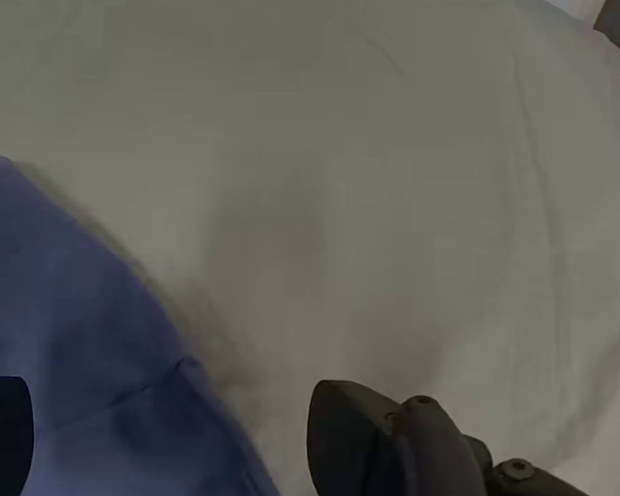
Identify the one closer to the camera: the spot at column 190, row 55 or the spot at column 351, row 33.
spot at column 190, row 55
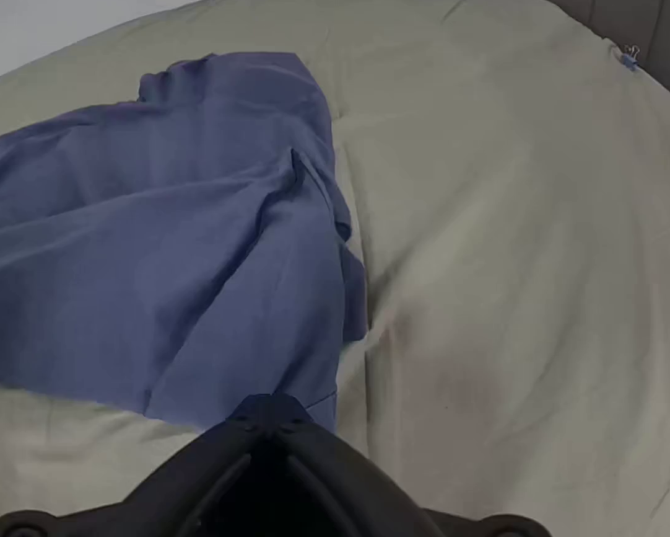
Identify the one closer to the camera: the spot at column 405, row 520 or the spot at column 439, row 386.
spot at column 405, row 520
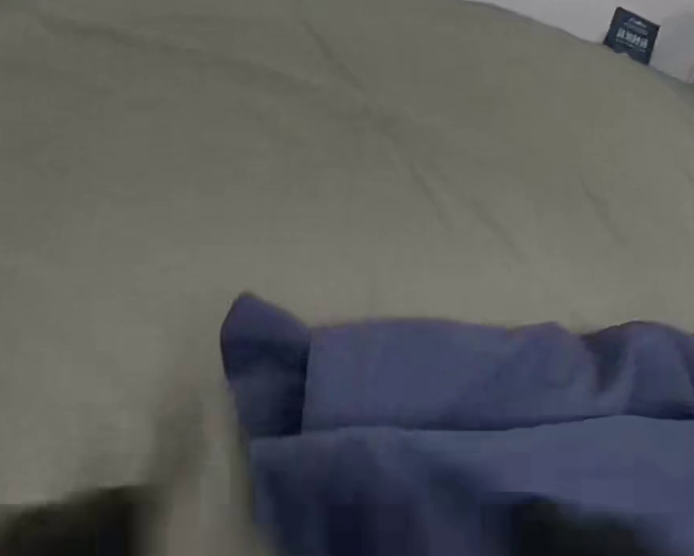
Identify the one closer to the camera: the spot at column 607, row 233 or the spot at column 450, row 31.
spot at column 607, row 233
